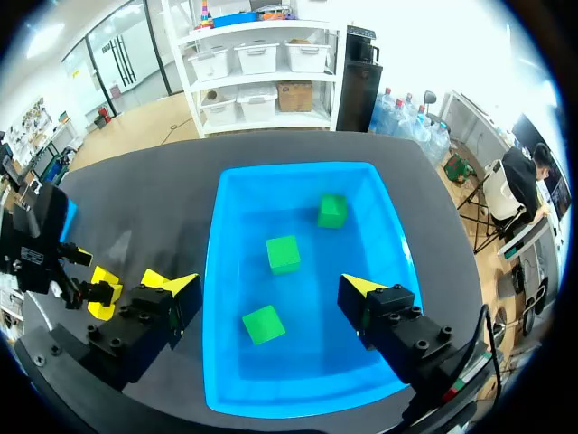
How much larger is the depth of the surface at 235,115 than that of the surface at 260,59? -> around 388 mm
Tell me the distance from the camera to the surface at 249,264. -> around 209 mm
Can you estimate how far the surface at 320,71 is from the surface at 235,115? -> around 726 mm
Between the surface at 141,93 and the surface at 213,275, what's the distance? -> around 3906 mm
Work out how far the surface at 296,105 is from the camera's viewpoint. -> around 1378 mm
